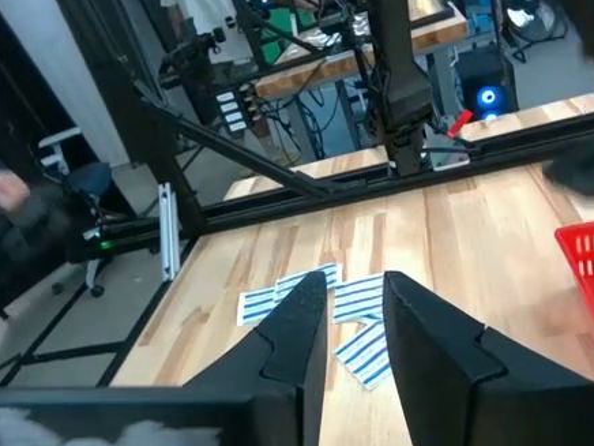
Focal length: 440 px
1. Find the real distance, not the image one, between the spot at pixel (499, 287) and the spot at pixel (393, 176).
27 cm
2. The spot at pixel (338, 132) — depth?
206 cm
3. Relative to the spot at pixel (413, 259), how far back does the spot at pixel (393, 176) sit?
15 cm
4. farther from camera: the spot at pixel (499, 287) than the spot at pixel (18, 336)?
no
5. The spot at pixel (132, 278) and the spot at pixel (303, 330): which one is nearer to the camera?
the spot at pixel (303, 330)
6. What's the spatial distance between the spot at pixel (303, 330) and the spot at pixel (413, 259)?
46 cm
